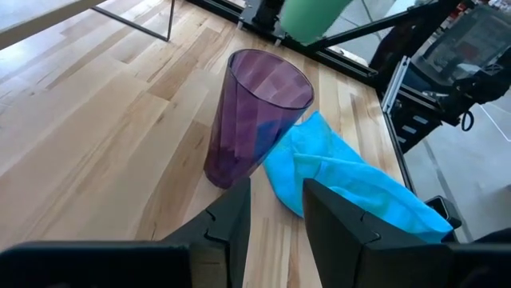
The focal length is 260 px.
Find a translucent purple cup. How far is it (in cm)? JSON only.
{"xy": [247, 111], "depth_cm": 23.6}
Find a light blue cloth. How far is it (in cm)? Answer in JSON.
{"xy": [311, 154], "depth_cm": 42.8}
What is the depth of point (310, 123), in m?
0.485
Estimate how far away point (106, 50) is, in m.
0.425
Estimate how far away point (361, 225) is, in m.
0.066
